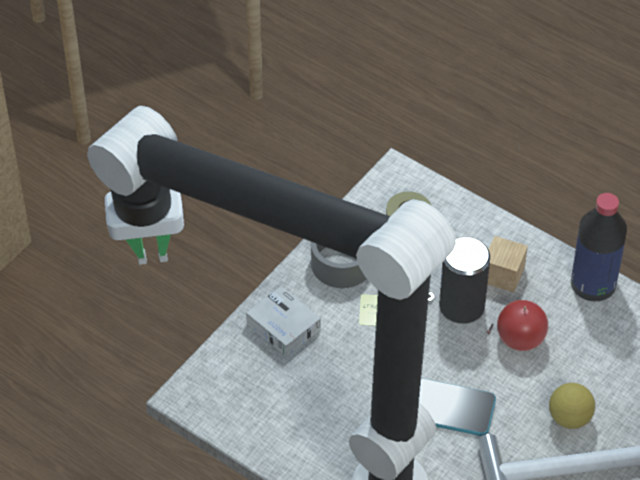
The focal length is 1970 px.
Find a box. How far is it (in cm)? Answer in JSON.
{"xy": [283, 321], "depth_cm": 277.3}
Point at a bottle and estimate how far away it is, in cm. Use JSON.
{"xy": [599, 250], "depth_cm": 273.8}
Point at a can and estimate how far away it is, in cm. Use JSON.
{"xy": [465, 281], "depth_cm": 272.2}
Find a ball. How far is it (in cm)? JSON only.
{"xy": [572, 405], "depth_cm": 264.6}
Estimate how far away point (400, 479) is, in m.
2.541
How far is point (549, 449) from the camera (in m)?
2.671
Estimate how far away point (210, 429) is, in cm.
269.2
